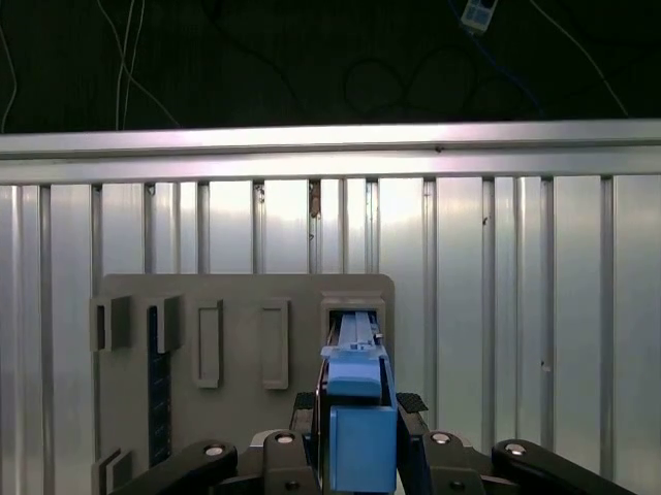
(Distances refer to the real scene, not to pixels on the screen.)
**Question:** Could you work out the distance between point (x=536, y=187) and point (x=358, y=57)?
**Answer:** 37.7 inches

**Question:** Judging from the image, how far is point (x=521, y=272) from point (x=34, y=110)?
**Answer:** 55.1 inches

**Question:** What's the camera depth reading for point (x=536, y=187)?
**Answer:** 11.0 inches

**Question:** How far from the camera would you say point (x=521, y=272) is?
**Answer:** 11.0 inches

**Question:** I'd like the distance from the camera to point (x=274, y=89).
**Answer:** 44.0 inches

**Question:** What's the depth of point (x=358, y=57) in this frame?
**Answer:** 43.4 inches

